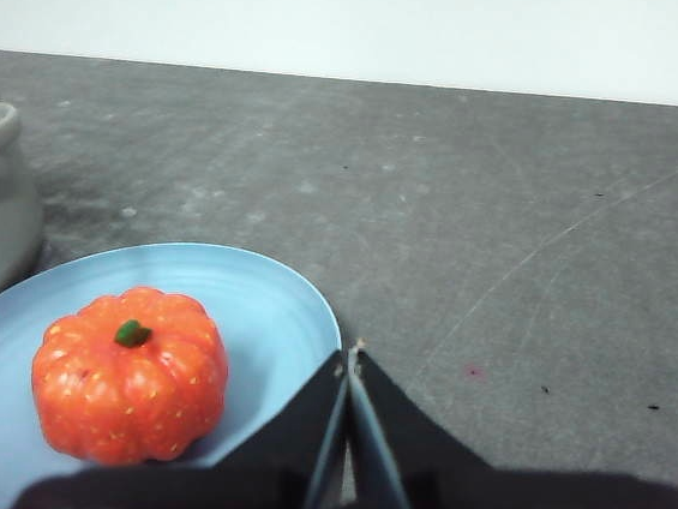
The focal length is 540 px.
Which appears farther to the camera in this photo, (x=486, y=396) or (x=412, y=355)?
(x=412, y=355)

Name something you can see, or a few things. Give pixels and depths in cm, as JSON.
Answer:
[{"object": "orange pumpkin", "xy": [129, 375], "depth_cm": 21.5}, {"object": "blue plate", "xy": [263, 303], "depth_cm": 33.0}]

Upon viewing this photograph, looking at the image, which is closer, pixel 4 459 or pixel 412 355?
pixel 4 459

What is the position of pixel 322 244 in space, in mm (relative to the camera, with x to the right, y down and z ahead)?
(-12, -8, 399)

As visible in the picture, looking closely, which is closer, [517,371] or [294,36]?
[517,371]

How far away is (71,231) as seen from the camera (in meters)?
0.41

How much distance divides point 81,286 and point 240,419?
14.1 cm

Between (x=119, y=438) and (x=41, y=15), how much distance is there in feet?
2.73

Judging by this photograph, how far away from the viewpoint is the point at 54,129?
586 millimetres

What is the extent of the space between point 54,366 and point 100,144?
389mm

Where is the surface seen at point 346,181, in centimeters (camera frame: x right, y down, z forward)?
(0.7, -6.6, 48.7)

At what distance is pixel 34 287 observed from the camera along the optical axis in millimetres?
315

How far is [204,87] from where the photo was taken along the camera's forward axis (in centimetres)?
71.6

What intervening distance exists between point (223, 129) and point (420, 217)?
27.0 cm

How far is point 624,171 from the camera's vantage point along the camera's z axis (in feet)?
1.65

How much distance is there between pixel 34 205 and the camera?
0.34 m

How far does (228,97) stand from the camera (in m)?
0.68

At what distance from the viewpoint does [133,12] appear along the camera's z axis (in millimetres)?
790
